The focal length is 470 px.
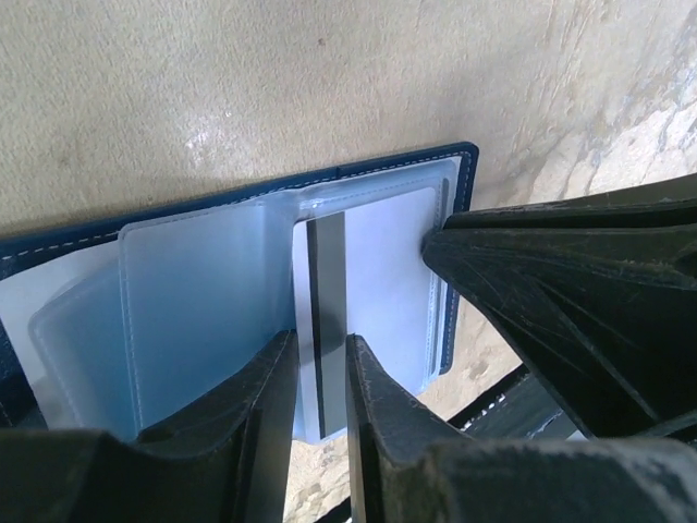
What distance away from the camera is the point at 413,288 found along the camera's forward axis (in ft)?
0.564

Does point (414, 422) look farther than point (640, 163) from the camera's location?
No

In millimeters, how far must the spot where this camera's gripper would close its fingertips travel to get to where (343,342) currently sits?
16

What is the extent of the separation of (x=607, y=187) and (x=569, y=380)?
5.41 inches

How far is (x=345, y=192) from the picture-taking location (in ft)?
0.467

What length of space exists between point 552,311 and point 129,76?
4.87 inches

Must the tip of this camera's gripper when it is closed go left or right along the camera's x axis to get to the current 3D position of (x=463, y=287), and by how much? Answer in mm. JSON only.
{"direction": "right", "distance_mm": 46}

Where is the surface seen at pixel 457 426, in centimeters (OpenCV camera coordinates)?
(6.2, 9.3, 26.2)

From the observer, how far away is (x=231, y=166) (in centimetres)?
12.4

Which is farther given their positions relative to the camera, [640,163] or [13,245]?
[640,163]

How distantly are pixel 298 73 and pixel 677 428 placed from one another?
12.9cm

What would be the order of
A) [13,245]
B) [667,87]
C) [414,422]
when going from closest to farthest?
[414,422]
[13,245]
[667,87]

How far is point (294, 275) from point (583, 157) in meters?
0.149

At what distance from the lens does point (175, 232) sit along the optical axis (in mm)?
122

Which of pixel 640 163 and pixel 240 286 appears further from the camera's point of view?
pixel 640 163

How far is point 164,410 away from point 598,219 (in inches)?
5.31

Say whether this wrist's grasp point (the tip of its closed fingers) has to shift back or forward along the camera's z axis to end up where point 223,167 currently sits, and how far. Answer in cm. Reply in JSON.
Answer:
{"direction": "back", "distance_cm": 2.5}

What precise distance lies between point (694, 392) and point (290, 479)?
0.511ft

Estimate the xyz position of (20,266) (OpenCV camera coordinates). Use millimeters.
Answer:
(-75, 1, 105)

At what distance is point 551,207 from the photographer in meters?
0.136

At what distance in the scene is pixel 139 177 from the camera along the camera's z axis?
4.44 inches

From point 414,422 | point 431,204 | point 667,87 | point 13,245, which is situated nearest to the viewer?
point 414,422

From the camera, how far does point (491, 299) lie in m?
0.146

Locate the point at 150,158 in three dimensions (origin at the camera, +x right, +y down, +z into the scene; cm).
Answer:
(-4.8, -2.5, 11.2)

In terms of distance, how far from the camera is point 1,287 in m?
0.105

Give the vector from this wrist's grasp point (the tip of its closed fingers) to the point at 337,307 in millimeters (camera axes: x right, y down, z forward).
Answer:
(5, -10, 7)

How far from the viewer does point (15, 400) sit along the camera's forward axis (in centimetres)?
11.5
